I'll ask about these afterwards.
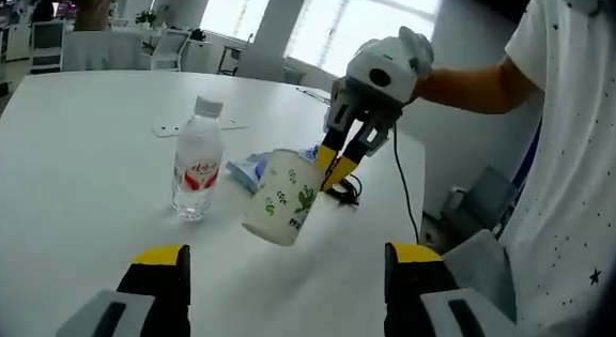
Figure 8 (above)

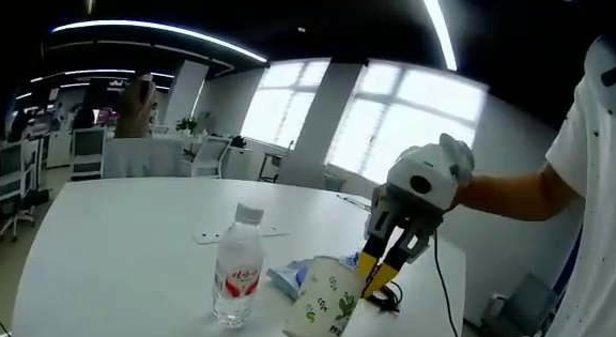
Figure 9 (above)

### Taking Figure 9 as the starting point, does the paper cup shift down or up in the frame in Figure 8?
Up.

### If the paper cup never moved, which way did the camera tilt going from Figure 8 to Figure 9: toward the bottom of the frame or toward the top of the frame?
Toward the top of the frame.

